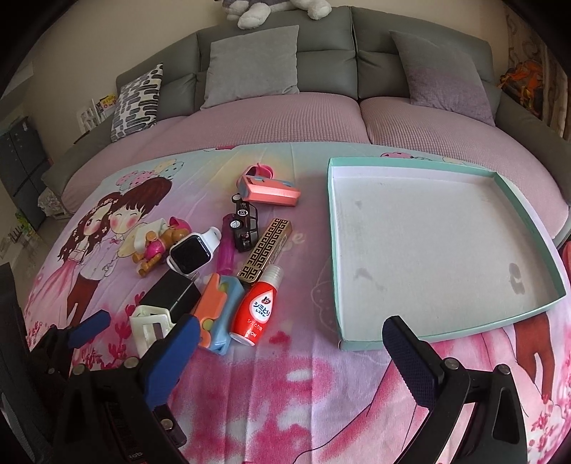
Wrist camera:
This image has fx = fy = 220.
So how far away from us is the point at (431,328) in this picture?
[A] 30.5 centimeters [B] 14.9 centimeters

[B]

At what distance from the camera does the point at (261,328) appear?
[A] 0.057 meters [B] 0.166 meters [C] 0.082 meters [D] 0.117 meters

[B]

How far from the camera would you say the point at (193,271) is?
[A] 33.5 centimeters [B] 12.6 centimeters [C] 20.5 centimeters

[C]

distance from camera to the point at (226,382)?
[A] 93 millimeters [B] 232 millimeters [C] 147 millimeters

[C]

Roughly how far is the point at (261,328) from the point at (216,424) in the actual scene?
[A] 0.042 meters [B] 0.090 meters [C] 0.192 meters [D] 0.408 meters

[B]

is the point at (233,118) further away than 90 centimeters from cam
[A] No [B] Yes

[A]

